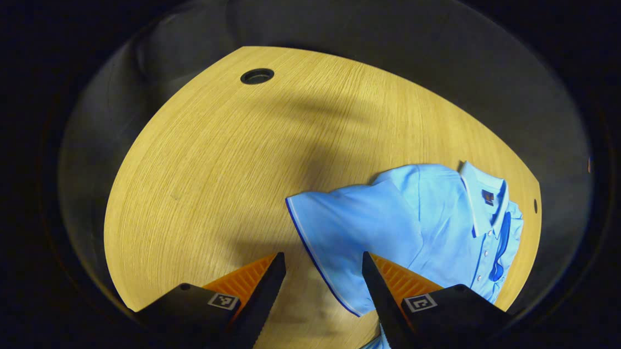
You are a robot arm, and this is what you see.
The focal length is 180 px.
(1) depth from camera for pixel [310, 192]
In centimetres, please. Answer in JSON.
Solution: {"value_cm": 16.8}
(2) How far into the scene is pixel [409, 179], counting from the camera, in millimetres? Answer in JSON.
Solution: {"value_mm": 175}
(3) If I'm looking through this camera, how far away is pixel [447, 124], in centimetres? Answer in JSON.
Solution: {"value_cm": 23.6}
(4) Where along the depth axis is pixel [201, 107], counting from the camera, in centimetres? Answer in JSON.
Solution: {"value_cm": 21.0}
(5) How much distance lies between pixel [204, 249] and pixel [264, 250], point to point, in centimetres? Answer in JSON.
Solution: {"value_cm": 6.6}
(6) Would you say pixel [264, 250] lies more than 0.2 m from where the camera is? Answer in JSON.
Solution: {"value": false}
